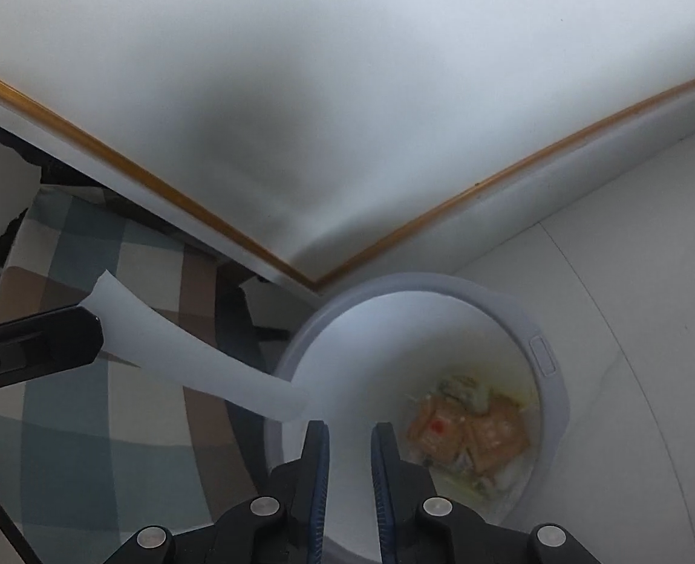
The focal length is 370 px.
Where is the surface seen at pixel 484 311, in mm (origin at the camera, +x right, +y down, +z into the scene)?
(86, 17, 222)

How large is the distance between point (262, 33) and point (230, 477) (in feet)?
0.971

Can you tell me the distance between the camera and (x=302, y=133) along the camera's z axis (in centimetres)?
26.6

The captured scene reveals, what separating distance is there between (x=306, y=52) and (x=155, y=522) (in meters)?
0.311

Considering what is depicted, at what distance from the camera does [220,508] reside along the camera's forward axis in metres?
0.198

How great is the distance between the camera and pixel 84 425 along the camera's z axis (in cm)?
18.2

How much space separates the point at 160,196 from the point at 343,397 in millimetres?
225

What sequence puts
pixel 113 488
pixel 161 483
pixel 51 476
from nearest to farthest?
1. pixel 51 476
2. pixel 113 488
3. pixel 161 483

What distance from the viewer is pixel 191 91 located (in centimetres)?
21.0

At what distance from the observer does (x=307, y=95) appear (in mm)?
242

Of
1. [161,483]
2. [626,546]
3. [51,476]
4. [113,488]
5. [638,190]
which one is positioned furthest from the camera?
[638,190]

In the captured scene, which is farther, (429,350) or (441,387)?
(441,387)

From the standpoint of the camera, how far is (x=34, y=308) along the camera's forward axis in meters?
0.204

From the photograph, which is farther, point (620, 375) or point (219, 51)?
point (620, 375)

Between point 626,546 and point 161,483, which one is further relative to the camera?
point 626,546

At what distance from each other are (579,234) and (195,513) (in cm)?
48.9

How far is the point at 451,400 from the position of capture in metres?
0.375

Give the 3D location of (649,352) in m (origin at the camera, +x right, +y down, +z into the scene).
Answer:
(0.332, 0.063, 0.305)

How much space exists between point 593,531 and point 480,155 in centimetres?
40.2

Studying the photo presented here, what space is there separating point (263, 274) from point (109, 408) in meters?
0.205

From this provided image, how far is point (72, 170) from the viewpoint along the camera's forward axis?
318mm

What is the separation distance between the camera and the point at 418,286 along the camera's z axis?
0.246 meters

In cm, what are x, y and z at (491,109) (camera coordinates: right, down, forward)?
(12.3, -15.6, 28.6)
